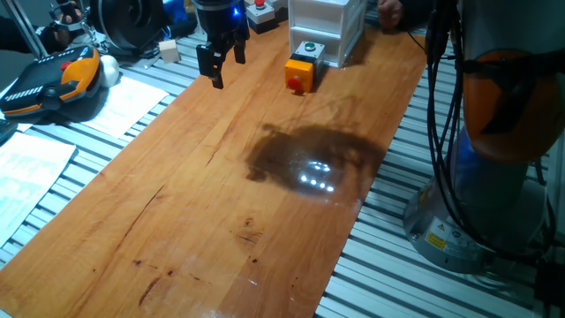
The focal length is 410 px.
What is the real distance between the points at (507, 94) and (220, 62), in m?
0.487
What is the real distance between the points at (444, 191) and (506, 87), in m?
0.260
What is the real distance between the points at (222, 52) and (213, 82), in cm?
6.5
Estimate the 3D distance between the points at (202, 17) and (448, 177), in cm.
50.8
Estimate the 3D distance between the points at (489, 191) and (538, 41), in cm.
27.7
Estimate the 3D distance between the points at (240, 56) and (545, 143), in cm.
57.6
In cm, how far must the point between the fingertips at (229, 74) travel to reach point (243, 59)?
4.6
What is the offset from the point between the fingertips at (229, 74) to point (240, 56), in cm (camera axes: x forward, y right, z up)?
1.1, 2.1, 4.1
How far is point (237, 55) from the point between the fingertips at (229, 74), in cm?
4.7
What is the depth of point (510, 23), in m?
0.456
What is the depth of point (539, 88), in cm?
46.5
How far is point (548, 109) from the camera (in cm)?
47.1
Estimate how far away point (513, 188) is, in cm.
65.1
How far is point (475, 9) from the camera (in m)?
0.480
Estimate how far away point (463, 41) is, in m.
0.514
